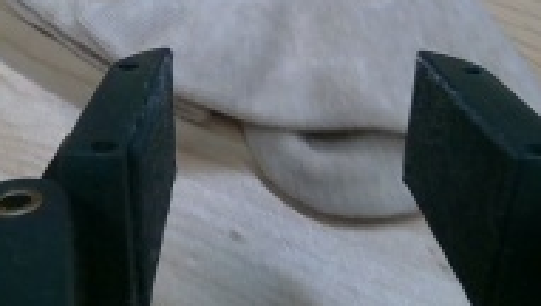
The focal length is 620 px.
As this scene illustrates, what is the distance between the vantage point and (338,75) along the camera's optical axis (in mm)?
144

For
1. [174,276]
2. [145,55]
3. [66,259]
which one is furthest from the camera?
[174,276]

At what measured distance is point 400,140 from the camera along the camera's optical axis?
0.150 meters

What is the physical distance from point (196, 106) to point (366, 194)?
0.147ft

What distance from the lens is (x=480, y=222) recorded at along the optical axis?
8.1 centimetres

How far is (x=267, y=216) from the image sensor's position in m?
0.143

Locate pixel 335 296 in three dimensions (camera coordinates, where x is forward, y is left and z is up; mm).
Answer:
(137, -14, -30)

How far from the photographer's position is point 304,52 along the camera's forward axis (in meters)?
0.145

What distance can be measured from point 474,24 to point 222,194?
0.080 metres

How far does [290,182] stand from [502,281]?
7.1cm

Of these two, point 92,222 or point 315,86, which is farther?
point 315,86

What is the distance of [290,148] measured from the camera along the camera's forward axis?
0.144 m

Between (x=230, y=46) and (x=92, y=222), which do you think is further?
(x=230, y=46)

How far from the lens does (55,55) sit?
155 mm

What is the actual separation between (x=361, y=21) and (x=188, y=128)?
50 mm

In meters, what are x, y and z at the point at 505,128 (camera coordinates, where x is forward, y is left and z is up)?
(0.078, -0.029, 0.003)

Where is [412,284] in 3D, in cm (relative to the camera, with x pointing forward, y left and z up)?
(14.1, -3.1, -2.8)

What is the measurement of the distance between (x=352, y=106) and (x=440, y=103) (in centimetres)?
5.2

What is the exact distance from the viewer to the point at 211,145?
0.489ft

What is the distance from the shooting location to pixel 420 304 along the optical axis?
13.9cm

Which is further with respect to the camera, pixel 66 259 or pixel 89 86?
pixel 89 86

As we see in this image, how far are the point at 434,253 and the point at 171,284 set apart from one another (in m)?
0.060

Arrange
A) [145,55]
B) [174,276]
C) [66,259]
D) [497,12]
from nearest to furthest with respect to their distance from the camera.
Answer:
[66,259] < [145,55] < [174,276] < [497,12]
